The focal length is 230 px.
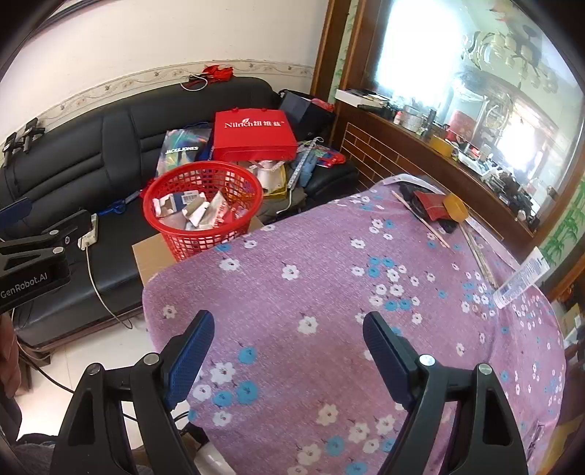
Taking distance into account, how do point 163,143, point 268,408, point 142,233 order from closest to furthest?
1. point 268,408
2. point 142,233
3. point 163,143

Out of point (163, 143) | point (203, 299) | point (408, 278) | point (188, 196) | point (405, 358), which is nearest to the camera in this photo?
point (405, 358)

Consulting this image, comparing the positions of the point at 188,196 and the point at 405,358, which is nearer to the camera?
the point at 405,358

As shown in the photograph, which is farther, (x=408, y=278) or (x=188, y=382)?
(x=408, y=278)

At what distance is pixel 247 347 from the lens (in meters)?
0.229

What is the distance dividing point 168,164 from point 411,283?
3.259ft

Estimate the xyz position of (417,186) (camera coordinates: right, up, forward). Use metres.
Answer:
(0.338, 0.172, 0.501)

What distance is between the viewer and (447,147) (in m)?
0.663

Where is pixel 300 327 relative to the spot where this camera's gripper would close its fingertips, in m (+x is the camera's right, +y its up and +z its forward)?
(0.013, -0.054, 0.131)

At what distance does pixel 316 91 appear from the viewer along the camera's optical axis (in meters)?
1.190

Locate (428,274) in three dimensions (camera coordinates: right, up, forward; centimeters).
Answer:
(25.4, -4.1, 35.1)

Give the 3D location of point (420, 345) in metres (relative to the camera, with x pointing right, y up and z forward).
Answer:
(0.187, -0.131, 0.260)

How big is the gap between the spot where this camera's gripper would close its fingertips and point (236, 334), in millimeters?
135

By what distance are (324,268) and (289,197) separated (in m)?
0.603

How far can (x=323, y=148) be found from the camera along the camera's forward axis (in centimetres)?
111.8

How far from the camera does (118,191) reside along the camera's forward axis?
0.826 meters

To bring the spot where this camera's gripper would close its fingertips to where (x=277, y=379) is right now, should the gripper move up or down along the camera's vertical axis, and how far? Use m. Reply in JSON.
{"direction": "down", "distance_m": 0.099}

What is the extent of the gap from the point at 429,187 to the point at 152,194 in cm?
64.7

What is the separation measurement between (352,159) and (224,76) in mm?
876

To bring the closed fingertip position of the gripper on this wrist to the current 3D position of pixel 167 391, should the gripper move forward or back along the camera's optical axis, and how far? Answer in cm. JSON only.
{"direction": "back", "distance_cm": 7.1}

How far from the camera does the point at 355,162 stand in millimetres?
1122

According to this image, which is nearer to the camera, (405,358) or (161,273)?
(405,358)

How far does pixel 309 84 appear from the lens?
4.444 ft

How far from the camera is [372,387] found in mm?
218

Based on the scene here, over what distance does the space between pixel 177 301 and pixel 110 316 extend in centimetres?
78.1

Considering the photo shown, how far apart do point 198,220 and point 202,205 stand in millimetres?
29

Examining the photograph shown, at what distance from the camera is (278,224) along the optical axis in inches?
14.76
